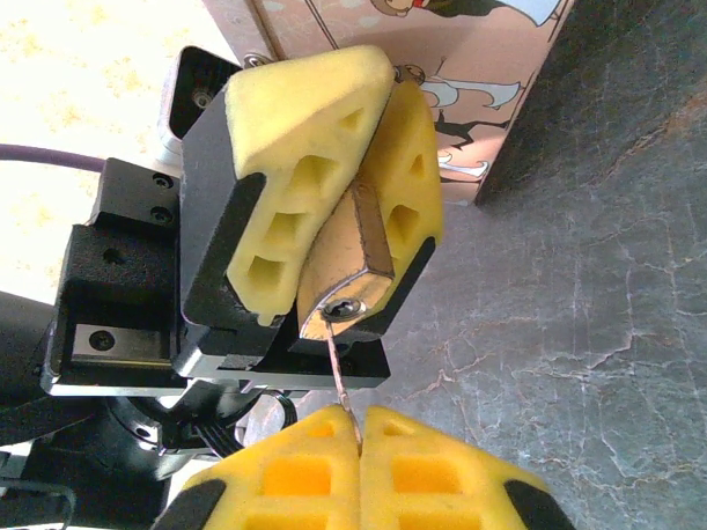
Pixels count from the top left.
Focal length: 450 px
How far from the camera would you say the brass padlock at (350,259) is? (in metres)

Close to 0.096 metres.

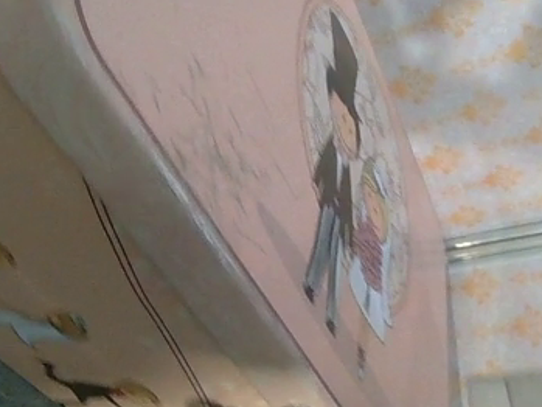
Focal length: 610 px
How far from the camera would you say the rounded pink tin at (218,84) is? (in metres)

Close to 0.125 metres.

